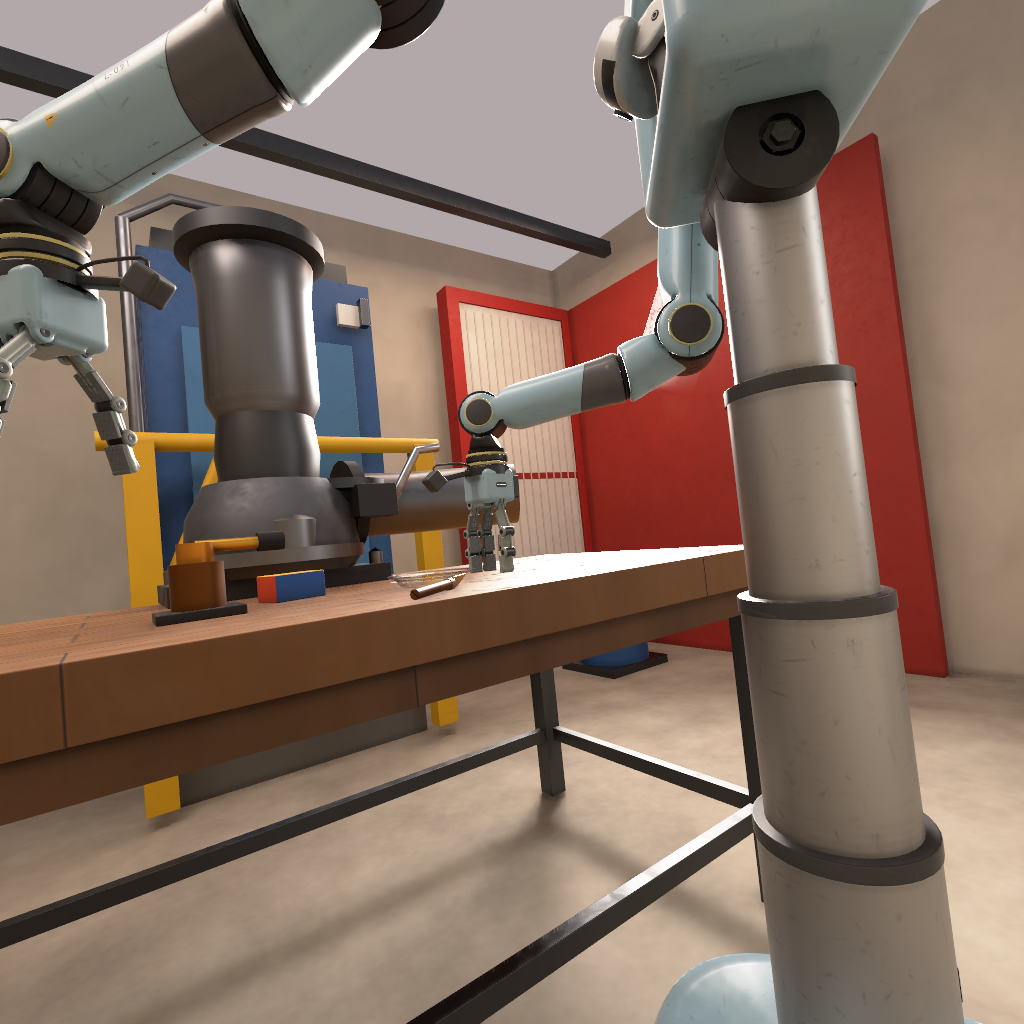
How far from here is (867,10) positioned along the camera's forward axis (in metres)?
0.443

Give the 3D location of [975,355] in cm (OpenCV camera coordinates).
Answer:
(216.9, -73.2, 261.7)

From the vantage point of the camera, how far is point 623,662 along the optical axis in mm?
3333

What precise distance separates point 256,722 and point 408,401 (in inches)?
141.50

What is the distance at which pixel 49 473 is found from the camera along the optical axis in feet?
9.320

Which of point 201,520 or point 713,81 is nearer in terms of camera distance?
point 713,81

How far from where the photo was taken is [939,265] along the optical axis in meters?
2.709

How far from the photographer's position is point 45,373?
2869 mm

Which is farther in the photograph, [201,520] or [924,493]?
[924,493]

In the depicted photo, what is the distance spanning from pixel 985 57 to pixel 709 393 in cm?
189.4

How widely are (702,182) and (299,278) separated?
1.033 meters

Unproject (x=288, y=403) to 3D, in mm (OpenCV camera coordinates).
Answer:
(-518, -252, 1297)

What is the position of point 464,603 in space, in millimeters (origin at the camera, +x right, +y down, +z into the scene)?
(-67, 129, 791)

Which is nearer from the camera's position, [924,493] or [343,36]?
[343,36]

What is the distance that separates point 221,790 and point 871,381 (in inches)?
137.56

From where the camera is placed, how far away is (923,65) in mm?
2716

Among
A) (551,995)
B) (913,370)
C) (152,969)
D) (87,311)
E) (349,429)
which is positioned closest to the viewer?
(87,311)

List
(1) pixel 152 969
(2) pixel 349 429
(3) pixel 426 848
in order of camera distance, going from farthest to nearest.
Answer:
(2) pixel 349 429, (3) pixel 426 848, (1) pixel 152 969

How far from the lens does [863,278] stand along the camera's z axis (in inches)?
112.35

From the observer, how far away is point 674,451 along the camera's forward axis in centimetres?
386.0

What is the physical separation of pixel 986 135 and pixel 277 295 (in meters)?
3.210

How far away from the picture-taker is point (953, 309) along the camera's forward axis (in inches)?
105.28

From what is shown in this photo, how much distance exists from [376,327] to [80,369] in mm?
3739
